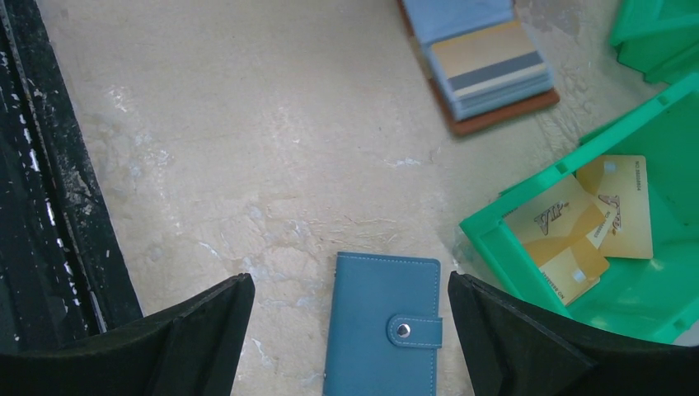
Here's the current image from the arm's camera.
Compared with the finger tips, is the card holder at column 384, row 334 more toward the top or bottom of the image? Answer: Bottom
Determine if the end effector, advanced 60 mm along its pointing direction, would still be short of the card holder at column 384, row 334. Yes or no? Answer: No
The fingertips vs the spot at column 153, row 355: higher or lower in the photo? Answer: Higher
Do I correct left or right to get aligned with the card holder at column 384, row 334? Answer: right
